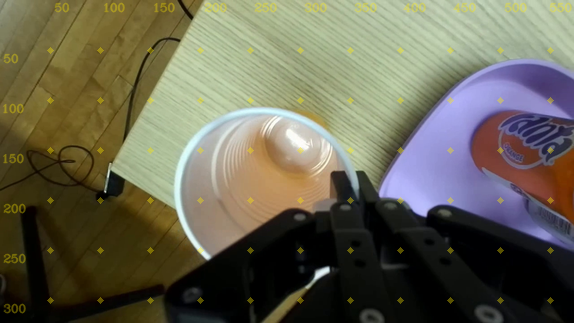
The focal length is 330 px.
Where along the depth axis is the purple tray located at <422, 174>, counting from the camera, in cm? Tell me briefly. 27.5 centimetres or so.
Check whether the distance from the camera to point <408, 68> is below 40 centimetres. Yes
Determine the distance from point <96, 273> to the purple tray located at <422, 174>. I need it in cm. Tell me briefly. 126.8 centimetres or so.
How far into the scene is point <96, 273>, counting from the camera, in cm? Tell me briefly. Close to 117.9 centimetres.
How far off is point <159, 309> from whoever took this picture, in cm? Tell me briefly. Roughly 7.9 centimetres.
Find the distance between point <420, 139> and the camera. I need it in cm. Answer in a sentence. The camera is 26.7 centimetres from point <420, 139>.
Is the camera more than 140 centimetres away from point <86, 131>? No
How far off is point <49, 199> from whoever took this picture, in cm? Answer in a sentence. I'd estimate 110.7 centimetres.
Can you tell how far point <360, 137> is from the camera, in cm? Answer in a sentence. The camera is 27.4 centimetres from point <360, 137>.
